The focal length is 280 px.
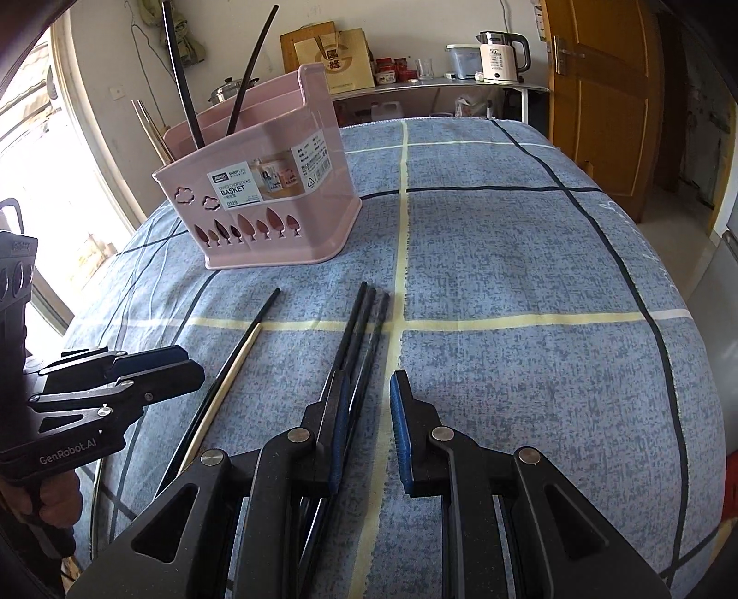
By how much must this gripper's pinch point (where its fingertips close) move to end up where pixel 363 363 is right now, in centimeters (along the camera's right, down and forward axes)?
(-0.3, -0.9, 1.4)

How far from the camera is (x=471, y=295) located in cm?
15.6

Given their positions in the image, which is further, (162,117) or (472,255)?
(162,117)

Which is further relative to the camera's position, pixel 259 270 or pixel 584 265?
pixel 259 270

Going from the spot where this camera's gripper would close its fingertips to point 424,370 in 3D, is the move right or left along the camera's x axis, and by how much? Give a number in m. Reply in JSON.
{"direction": "right", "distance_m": 0.026}

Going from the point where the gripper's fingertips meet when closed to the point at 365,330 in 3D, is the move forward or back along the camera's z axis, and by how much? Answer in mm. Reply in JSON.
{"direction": "forward", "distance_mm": 27}

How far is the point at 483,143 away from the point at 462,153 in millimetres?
54

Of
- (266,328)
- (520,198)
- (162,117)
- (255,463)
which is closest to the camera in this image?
(255,463)

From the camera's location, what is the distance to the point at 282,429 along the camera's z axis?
0.418 feet

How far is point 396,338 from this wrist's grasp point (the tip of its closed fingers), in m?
0.032

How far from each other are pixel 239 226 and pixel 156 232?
312 millimetres

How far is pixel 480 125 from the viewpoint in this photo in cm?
37.7

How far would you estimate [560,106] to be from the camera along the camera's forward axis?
73.7 centimetres

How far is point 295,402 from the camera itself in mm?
136

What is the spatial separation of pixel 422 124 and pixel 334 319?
410mm

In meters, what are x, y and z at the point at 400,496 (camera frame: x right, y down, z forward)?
(0.014, 0.077, 0.098)

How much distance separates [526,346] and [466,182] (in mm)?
185

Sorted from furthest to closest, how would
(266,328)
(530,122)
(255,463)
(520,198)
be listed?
(530,122) > (520,198) > (266,328) > (255,463)

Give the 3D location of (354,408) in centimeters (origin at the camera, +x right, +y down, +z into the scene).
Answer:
(-0.6, 4.6, 12.8)

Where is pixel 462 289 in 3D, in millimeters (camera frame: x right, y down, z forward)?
(56, -12, 159)

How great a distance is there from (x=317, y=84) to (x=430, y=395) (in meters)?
0.212

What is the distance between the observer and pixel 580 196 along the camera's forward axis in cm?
19.8

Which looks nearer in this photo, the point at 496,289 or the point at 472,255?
the point at 496,289

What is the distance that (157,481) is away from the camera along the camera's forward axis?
0.113 metres

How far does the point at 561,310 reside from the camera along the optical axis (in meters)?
0.133

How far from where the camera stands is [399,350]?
14.3cm

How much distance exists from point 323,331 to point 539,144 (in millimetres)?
396
